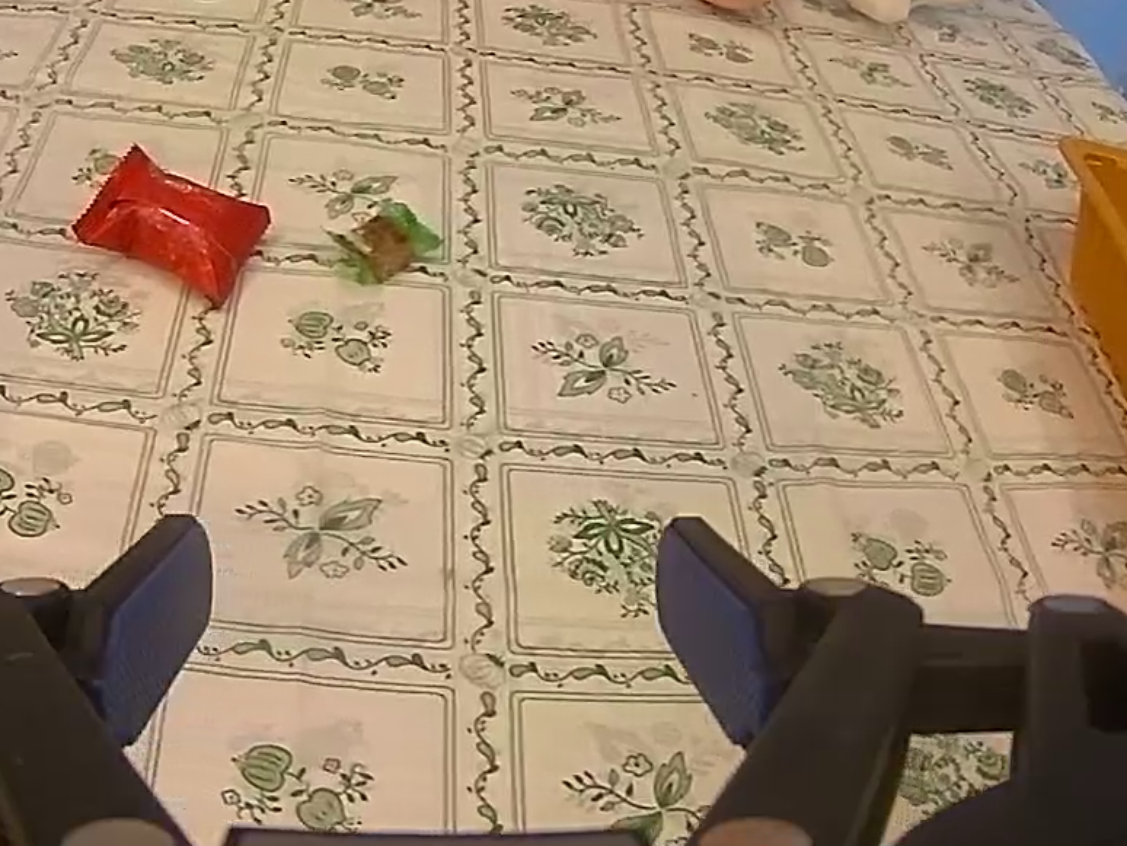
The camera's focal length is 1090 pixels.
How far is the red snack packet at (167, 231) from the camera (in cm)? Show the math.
True size ≈ 3.5 cm
Endpoints: (152, 264), (191, 182)
Size in pixels = √((191 − 152)² + (264 − 182)²) = 91 px
Distance from the camera = focal length × true size / size in pixels = 1090 × 3.5 / 91 = 41.9 cm
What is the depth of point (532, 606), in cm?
33.0
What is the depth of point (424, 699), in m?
0.30
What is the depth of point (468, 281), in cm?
44.1
